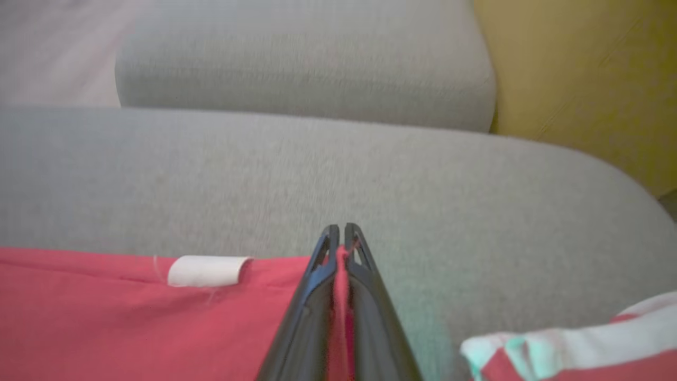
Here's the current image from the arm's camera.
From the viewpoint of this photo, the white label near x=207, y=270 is 133mm away.
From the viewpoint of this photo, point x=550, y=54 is 296mm away.
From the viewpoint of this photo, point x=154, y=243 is 149mm away.
